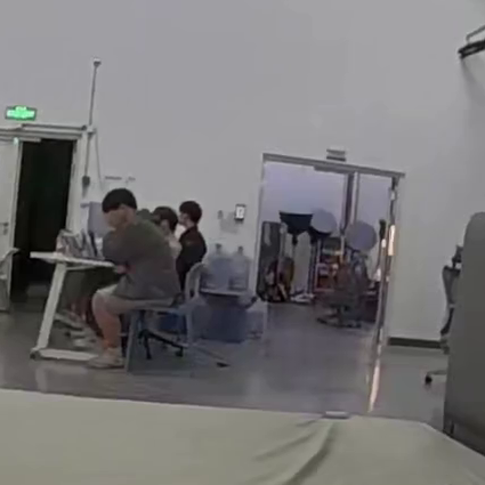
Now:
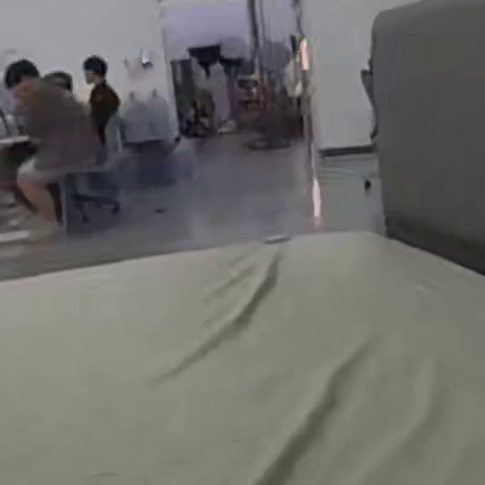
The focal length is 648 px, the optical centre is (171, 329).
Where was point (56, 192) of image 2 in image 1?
[126, 324]
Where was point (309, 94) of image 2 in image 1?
[388, 280]
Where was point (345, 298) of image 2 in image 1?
[394, 484]
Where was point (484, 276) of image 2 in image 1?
out of view
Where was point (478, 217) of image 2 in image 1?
out of view
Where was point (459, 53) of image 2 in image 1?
out of view
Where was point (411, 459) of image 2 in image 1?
out of view
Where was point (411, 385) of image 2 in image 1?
out of view
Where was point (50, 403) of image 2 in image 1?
out of view
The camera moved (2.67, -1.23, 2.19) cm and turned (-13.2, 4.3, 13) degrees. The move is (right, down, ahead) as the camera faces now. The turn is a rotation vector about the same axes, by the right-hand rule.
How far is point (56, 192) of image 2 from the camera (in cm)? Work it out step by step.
In image 1: (126, 324)
Lens distortion: small
With the camera's turn undone = (126, 324) rotated by (13.2, -4.3, -13) degrees = (58, 189)
Disparity in y = 189 - 192 = -3 px, too small to triangulate
Depth ≈ 435.3 cm
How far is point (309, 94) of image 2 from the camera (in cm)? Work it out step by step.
In image 1: (388, 280)
Lens distortion: too large to triangulate
Depth ≈ 716.7 cm
